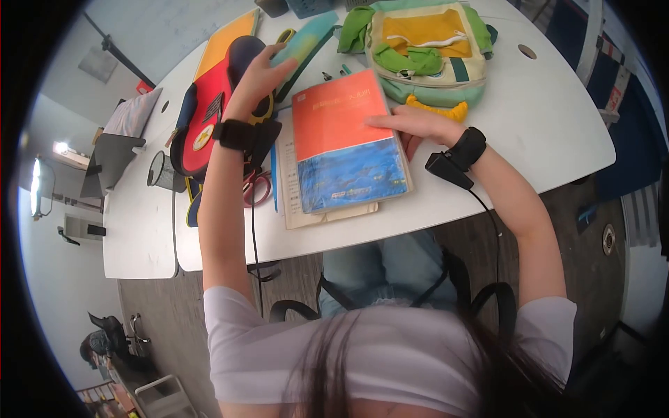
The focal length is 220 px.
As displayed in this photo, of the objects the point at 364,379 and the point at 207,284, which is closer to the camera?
the point at 364,379

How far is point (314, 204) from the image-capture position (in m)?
0.292

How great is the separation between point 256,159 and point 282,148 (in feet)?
0.335

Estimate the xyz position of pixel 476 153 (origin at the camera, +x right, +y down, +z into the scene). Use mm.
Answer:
(160, -66, 231)

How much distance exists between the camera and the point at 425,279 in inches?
17.94

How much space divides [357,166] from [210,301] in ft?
0.839

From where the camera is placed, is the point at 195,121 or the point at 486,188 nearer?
the point at 486,188

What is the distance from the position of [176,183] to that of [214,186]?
376 mm

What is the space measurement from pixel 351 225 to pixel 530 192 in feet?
0.893

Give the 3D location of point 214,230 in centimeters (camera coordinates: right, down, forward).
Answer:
(-16.6, 3.0, 22.8)

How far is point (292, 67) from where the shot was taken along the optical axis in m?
0.244

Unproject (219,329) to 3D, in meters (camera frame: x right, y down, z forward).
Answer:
(-0.141, 0.135, 0.176)

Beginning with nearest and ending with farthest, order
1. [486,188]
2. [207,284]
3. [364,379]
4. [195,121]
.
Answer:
[364,379] < [207,284] < [486,188] < [195,121]

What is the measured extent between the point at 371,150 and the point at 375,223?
0.105 meters

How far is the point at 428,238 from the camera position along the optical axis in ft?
1.670

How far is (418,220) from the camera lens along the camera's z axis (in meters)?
0.303

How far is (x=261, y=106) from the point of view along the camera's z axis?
337 millimetres

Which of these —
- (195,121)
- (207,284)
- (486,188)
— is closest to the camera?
(207,284)

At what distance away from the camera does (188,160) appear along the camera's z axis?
0.329m

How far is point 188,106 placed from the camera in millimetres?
368

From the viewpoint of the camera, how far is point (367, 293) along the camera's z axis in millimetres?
452

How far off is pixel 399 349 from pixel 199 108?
58.8cm
